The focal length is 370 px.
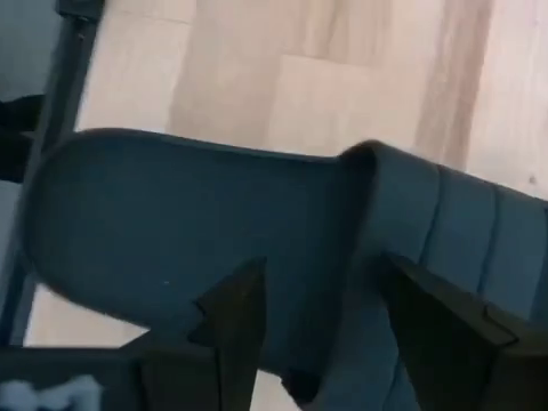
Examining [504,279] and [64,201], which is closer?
[504,279]

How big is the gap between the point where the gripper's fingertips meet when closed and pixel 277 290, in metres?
0.037

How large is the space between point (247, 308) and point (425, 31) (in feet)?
0.533

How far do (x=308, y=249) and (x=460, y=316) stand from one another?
0.077 m

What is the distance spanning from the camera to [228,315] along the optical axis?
0.226 ft

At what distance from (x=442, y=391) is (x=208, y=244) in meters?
0.096

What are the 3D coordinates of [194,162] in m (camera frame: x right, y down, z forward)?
(-0.031, -0.017, 0.148)

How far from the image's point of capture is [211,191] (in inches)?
5.75

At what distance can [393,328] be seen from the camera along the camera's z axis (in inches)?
3.77

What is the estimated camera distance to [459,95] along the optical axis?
0.168m

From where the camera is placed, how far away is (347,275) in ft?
0.360

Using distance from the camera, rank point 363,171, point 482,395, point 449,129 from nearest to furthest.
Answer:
point 482,395 < point 363,171 < point 449,129

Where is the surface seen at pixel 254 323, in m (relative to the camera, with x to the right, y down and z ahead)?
(-0.004, 0.027, 0.083)

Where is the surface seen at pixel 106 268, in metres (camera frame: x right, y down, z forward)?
(-0.065, 0.025, 0.147)

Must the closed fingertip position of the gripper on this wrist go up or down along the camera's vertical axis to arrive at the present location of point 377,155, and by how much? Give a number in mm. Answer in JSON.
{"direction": "up", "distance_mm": 35}

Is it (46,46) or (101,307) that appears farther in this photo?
(46,46)

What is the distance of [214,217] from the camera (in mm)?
145

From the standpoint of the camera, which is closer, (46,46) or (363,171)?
(363,171)

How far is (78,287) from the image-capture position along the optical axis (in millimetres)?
147

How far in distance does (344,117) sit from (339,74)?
2.1 centimetres

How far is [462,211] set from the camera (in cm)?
11.1

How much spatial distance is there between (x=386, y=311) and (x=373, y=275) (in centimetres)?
1.1

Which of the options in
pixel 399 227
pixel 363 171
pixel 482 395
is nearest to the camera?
pixel 482 395

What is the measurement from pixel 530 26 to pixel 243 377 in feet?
0.649

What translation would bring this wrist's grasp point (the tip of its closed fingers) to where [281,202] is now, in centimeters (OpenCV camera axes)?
(-1.2, -2.0, 3.5)

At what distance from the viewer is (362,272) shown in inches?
4.27

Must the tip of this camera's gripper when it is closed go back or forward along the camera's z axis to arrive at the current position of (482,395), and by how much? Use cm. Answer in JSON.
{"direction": "back", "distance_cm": 5.0}
